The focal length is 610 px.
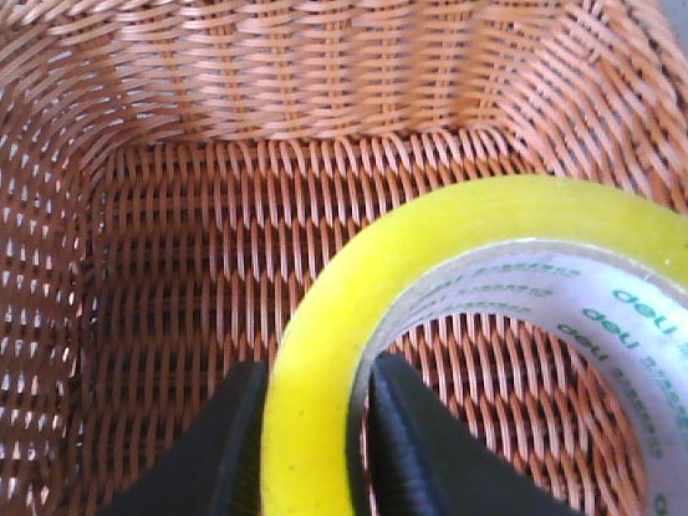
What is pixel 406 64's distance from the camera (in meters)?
0.234

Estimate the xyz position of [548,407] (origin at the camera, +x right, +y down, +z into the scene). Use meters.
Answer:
(0.068, 0.049, 0.207)

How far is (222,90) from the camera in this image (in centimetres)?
23.9

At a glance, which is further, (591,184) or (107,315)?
(107,315)

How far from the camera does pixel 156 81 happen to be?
23.6cm

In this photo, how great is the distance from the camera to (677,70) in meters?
0.196

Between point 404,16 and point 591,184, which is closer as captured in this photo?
point 591,184

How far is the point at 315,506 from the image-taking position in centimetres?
9.5

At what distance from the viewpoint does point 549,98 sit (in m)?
0.235

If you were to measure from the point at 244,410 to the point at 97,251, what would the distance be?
6.31 inches

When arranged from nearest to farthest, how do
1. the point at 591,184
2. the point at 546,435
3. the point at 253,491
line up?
the point at 253,491
the point at 591,184
the point at 546,435

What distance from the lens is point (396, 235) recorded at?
0.378 feet

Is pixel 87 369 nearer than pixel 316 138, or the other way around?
pixel 87 369

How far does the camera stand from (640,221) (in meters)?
0.120

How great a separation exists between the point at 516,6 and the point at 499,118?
4.5 cm

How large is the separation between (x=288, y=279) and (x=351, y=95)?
0.255ft

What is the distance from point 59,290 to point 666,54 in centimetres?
21.8

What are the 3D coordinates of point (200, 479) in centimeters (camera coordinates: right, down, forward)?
(-1.7, 2.6, 7.4)

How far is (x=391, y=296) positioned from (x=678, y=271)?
2.12 inches

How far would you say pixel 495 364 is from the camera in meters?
0.214

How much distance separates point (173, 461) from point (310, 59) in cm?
18.3

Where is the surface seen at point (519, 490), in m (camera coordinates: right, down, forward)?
(0.020, 0.026, 0.071)

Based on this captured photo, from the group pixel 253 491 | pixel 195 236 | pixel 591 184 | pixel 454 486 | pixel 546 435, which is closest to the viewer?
pixel 454 486
